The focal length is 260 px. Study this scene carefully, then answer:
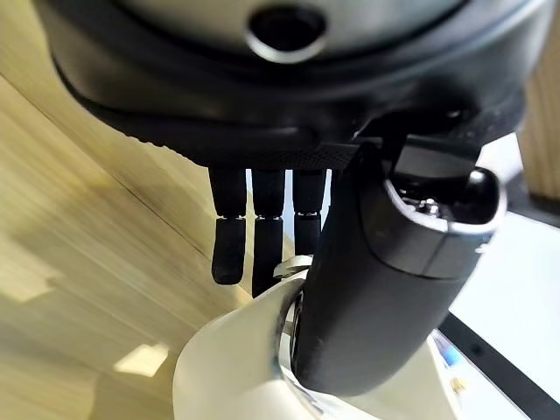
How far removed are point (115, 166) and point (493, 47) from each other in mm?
226

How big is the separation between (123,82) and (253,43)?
1.01 inches

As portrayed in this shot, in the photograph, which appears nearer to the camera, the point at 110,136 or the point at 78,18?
the point at 78,18

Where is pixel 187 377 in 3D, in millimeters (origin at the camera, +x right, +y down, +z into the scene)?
(-44, 66, 112)

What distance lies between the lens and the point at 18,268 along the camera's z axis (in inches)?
4.91

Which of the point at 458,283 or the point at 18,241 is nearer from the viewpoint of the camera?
the point at 458,283

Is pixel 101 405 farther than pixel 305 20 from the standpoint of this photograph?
Yes

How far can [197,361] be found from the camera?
11.3 centimetres

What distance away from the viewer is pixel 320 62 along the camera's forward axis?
0.043 metres

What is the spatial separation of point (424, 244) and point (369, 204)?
0.50 inches

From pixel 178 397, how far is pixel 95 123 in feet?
0.606

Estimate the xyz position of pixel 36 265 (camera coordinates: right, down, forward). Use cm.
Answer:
(-12.6, 2.2, 13.0)

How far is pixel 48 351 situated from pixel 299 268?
12.1cm

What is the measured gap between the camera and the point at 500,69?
44 millimetres

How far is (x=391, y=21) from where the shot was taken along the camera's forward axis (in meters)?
0.037

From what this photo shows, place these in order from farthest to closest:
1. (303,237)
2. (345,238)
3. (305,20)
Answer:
(303,237) → (345,238) → (305,20)

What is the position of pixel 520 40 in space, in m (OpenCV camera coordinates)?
(0.034, -0.027, 0.040)

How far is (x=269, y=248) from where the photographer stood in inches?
6.22

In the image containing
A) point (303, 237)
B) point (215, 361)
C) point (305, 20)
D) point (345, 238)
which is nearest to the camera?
point (305, 20)

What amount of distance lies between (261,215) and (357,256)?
11.2 centimetres

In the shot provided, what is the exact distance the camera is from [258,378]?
98 millimetres

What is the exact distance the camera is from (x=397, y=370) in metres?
0.082

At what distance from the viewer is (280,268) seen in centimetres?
13.6
